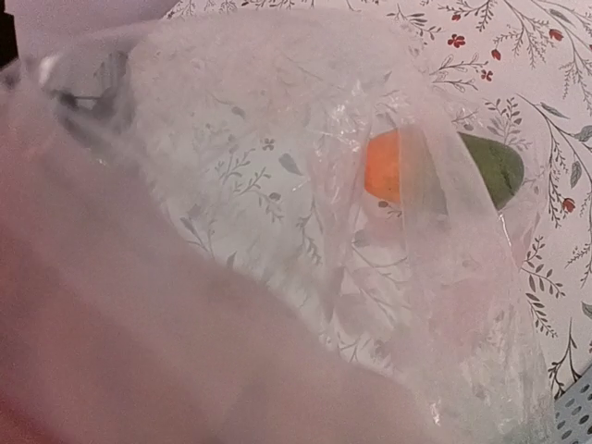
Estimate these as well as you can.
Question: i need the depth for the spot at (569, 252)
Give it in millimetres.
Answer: That's 177 millimetres.

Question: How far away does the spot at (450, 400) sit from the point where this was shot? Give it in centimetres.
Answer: About 17.3 centimetres.

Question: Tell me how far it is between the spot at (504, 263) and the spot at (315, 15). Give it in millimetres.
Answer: roughly 307 millimetres

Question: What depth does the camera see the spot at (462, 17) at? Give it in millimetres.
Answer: 232 millimetres from the camera.

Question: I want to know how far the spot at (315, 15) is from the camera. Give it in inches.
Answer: Roughly 11.7 inches.

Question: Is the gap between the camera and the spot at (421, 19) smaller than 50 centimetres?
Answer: Yep.

